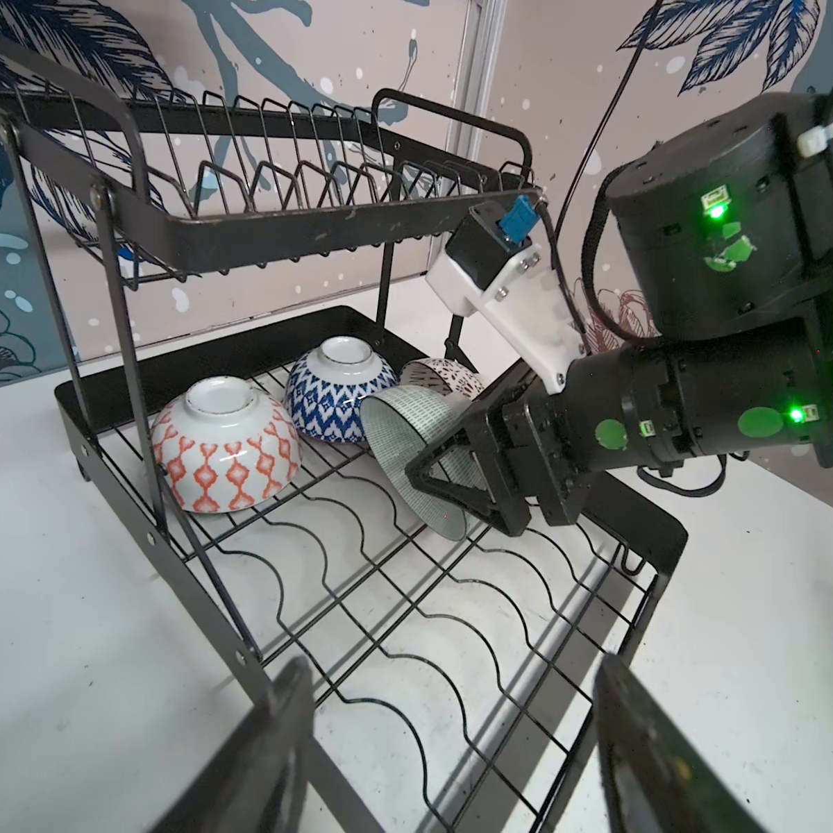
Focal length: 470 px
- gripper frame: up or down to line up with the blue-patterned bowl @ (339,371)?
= down
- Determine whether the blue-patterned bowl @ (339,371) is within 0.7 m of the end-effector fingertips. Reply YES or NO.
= YES
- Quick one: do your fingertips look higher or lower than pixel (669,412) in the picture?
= lower
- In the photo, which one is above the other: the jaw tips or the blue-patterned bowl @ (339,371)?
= the blue-patterned bowl @ (339,371)
